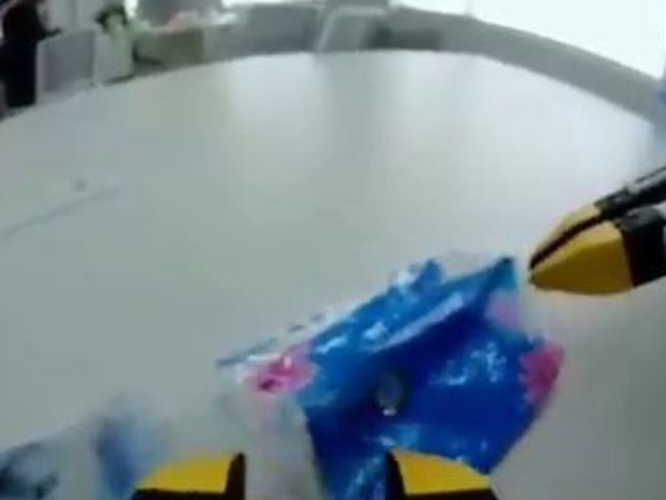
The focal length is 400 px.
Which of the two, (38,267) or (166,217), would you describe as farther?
(166,217)

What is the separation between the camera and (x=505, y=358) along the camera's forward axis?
0.536ft

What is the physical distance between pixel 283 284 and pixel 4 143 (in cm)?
59.5

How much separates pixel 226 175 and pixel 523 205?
0.875 feet

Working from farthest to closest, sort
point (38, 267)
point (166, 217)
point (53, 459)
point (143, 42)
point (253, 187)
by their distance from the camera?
point (143, 42) > point (253, 187) > point (166, 217) > point (38, 267) > point (53, 459)

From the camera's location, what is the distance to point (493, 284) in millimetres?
180

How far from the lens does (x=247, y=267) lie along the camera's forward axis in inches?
9.26

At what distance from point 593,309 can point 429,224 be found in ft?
0.44

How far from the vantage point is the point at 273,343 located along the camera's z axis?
0.19 m

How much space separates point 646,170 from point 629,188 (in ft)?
1.73

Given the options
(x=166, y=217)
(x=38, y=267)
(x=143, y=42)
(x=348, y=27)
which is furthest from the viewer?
(x=143, y=42)

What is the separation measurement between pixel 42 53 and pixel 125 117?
1629mm

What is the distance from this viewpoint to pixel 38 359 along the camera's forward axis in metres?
0.16

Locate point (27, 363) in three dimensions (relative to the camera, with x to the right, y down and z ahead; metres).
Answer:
(-0.161, 0.056, 0.159)

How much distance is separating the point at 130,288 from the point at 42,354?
67 mm

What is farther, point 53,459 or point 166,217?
point 166,217

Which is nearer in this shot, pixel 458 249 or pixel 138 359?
pixel 138 359

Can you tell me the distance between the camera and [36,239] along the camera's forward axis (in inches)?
9.87

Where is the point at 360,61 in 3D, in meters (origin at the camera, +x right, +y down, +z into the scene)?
(0.077, -0.506, 0.983)

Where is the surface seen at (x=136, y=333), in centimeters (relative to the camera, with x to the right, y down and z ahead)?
(-10.1, 4.2, 18.5)

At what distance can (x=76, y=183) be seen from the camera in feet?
1.08

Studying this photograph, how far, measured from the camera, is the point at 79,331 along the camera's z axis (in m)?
0.18

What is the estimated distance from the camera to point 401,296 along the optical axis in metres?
0.19
